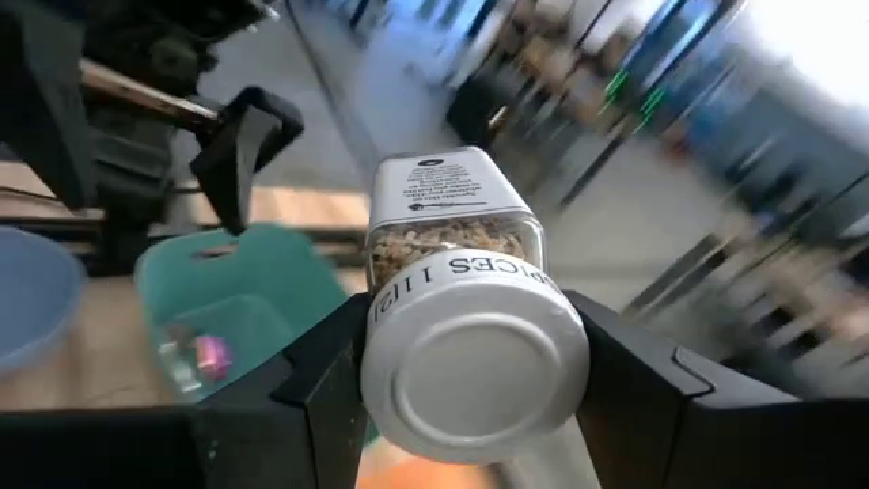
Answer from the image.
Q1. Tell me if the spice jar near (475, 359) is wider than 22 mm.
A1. yes

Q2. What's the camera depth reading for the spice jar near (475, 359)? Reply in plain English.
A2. Somewhere near 84 mm.

